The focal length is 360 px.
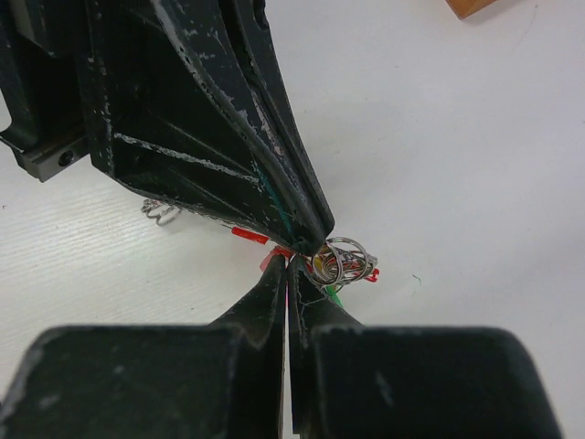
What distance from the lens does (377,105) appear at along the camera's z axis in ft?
1.025

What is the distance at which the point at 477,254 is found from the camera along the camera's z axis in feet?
1.011

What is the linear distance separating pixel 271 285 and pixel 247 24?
0.246 ft

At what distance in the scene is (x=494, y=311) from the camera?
0.303m

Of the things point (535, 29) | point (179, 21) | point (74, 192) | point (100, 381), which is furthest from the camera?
point (535, 29)

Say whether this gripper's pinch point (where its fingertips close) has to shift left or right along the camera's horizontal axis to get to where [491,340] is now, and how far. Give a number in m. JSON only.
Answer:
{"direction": "right", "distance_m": 0.021}

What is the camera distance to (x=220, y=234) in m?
0.270

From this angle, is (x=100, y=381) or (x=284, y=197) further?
(x=284, y=197)

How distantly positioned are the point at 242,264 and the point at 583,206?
1.071ft

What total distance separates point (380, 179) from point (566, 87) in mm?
232

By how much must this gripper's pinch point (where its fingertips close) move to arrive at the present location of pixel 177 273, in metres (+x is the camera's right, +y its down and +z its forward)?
(-0.082, 0.022, 0.110)

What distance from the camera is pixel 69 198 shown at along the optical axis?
25.4 centimetres

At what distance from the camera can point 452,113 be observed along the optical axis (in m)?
0.326

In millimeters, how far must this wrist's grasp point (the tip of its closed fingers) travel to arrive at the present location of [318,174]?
154

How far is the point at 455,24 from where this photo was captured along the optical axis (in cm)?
34.3

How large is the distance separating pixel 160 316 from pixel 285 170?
18.8 cm

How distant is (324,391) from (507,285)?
334 millimetres

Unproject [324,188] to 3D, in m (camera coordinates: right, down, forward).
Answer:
(0.026, -0.026, 0.291)

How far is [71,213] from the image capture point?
0.253m

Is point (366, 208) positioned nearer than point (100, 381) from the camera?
No

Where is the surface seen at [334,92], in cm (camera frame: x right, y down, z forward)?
(3.6, -11.0, 30.6)

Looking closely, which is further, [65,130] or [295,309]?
[65,130]

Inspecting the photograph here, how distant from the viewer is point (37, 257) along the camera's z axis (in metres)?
0.244

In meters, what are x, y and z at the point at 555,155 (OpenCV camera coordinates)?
(0.254, -0.062, 0.341)

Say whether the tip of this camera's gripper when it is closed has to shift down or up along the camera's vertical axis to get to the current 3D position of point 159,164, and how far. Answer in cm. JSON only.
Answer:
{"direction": "up", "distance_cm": 3.8}

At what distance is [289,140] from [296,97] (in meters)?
0.199

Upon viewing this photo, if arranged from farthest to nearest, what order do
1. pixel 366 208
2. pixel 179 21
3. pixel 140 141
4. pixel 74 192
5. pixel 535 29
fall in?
pixel 535 29
pixel 366 208
pixel 74 192
pixel 140 141
pixel 179 21
